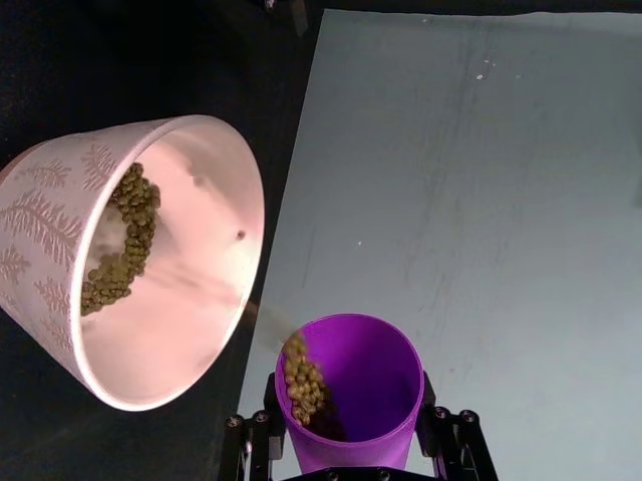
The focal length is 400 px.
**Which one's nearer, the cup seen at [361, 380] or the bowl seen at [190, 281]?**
The cup

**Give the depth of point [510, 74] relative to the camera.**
649 mm

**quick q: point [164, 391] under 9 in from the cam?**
Yes

